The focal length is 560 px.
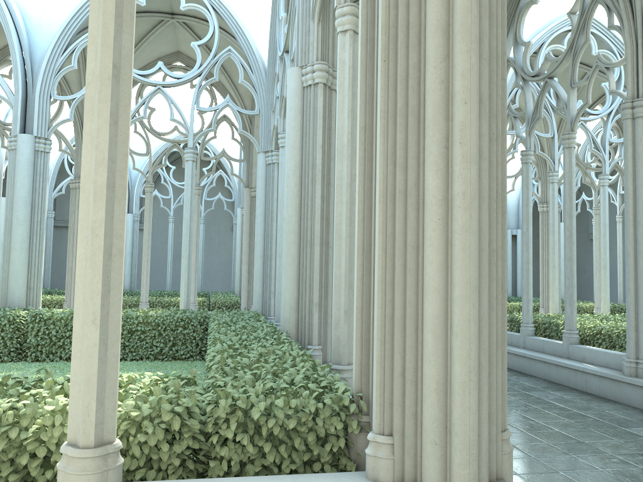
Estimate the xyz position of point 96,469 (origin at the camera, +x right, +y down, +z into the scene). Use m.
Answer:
(-0.96, 0.98, 2.38)

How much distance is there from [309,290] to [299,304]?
204 mm

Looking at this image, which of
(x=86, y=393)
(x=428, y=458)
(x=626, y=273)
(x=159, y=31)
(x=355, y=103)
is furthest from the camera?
(x=159, y=31)

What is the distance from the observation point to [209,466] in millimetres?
2979

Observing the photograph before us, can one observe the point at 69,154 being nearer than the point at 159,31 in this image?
No

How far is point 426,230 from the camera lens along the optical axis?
267cm

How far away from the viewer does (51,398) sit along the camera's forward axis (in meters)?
3.02

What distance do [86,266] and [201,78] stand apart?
30.4 feet

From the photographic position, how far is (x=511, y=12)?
11202 millimetres

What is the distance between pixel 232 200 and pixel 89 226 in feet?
71.7

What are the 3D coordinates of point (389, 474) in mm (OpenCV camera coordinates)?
(322, 1112, 2655)

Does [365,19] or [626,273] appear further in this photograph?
[626,273]

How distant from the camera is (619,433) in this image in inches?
231

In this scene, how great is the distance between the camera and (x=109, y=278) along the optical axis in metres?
2.50

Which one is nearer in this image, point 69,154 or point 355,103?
point 355,103

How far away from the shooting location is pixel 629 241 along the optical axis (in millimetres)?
7458

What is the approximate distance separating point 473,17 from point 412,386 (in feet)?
5.85

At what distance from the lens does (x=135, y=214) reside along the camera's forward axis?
913 inches

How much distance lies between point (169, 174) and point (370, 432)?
1043 inches

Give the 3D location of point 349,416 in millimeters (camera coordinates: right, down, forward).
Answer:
(157, 985, 3126)

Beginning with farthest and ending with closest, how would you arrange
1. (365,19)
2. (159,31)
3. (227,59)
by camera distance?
1. (227,59)
2. (159,31)
3. (365,19)

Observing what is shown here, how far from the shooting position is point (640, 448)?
5329 millimetres

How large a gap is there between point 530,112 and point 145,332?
8174 mm
